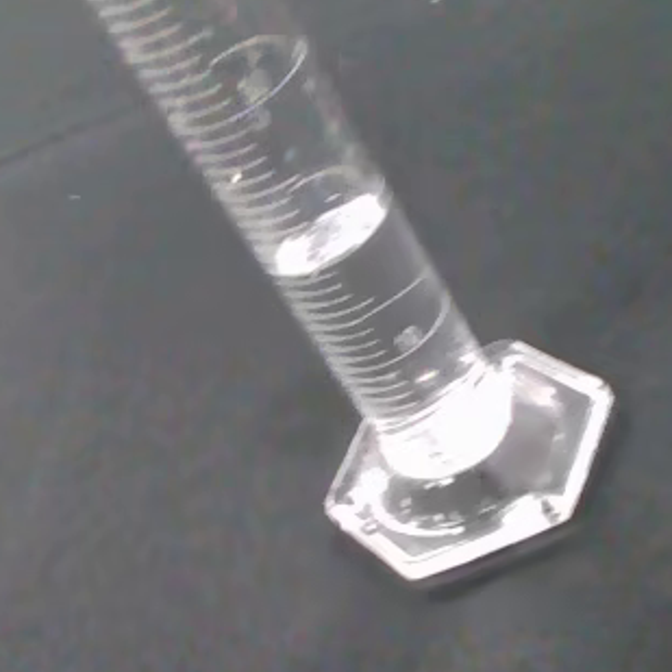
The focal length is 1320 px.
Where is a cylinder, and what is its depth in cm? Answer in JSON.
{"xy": [188, 5], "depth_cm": 19.9}
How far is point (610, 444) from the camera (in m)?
0.264
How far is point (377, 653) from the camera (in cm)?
25.6
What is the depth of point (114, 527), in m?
0.324
